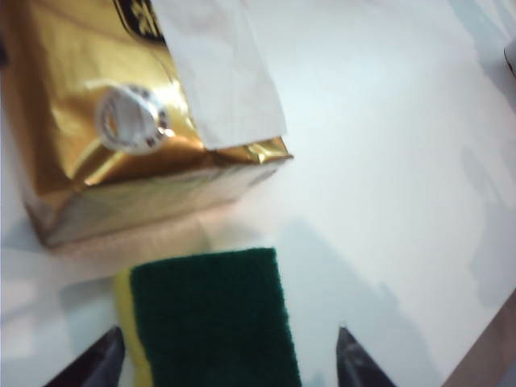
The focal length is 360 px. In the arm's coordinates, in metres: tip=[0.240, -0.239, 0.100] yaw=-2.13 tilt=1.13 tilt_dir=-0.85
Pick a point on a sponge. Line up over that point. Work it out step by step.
Sponge: pixel (205, 320)
Going straight down, the gripper lands at: (162, 360)
Offset right in the image ≈ 0.015 m
Offset up in the image ≈ 0.015 m
Image right, in the arm's axes = (cos(yaw), sin(yaw)) = (cos(-2.13), sin(-2.13)) = (-0.531, -0.848)
Image up, in the arm's axes = (-sin(yaw), cos(yaw)) = (0.848, -0.531)
Move = offset right × image right + offset up × image up = 0.015 × (-0.531, -0.848) + 0.015 × (0.848, -0.531) = (0.005, -0.021) m
Target = tip + move = (0.240, -0.239) + (0.005, -0.021) = (0.245, -0.260) m
Distance to move = √(0.005² + (-0.021)²) = 0.022 m
Already lined up (within 0.02 m)? 0.022 ≥ 0.02, so no
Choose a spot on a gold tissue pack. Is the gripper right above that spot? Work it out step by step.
Gold tissue pack: pixel (115, 157)
Going straight down, the gripper lands at: (162, 360)
Offset right in the image ≈ -0.036 m
Offset up in the image ≈ 0.053 m
Image right, in the arm's axes = (cos(yaw), sin(yaw)) = (cos(-2.13), sin(-2.13)) = (-0.531, -0.848)
Image up, in the arm's axes = (-sin(yaw), cos(yaw)) = (0.848, -0.531)
Move = offset right × image right + offset up × image up = -0.036 × (-0.531, -0.848) + 0.053 × (0.848, -0.531) = (0.064, 0.002) m
Target = tip + move = (0.240, -0.239) + (0.064, 0.002) = (0.304, -0.237) m
Distance to move = √(0.064² + 0.002²) = 0.064 m
Lined up (within 0.02 m)? 0.064 ≥ 0.02, so no
